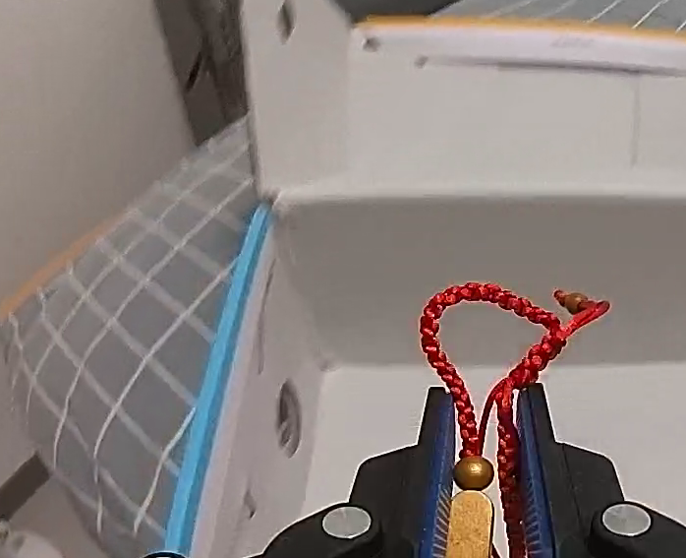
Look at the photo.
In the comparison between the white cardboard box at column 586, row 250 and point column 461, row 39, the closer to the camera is the white cardboard box at column 586, row 250.
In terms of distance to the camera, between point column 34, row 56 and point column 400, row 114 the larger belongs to point column 34, row 56.
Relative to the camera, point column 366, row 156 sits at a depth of 47 cm.
